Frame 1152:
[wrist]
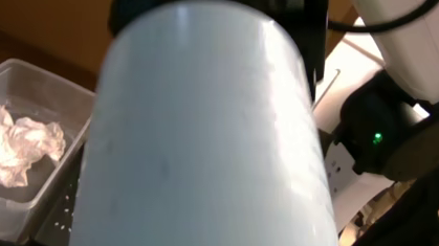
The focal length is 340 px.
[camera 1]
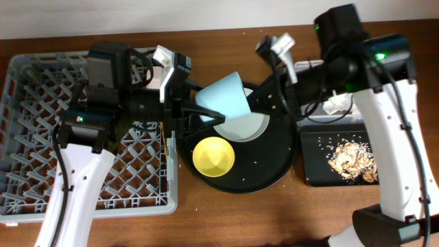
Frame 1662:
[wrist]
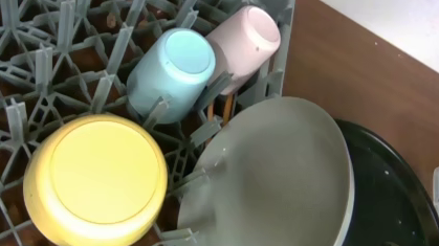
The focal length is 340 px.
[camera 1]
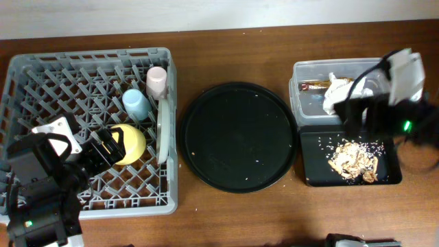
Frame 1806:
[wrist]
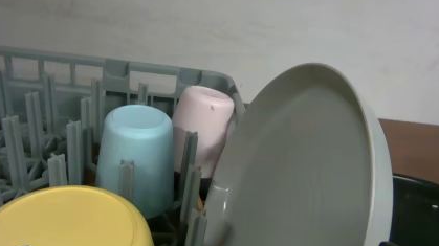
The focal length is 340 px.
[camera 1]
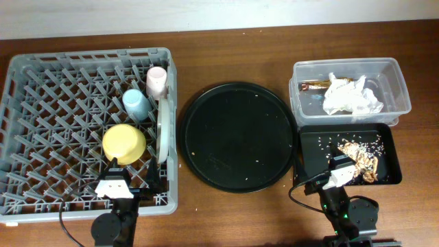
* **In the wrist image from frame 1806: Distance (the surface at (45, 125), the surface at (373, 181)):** 39.6 cm
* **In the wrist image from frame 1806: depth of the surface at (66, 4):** 53.3 cm
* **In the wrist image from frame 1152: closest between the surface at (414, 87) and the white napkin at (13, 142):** the surface at (414, 87)
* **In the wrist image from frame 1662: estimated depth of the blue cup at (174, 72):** 29.9 cm
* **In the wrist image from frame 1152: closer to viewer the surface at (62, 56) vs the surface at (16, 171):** the surface at (16, 171)
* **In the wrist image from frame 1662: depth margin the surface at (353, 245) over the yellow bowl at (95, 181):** 20.8 cm
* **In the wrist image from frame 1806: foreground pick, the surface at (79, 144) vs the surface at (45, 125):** the surface at (79, 144)
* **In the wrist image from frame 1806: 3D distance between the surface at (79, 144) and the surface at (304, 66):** 20.8 cm
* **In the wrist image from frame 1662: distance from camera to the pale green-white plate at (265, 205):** 29.0 cm
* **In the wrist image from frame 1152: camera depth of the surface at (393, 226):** 175.9 cm
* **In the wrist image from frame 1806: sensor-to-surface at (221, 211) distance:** 28.3 cm
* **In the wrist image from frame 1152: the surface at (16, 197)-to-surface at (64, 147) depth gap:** 12.3 cm
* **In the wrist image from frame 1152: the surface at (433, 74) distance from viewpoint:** 29.6 cm
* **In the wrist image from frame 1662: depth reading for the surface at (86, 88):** 35.3 cm
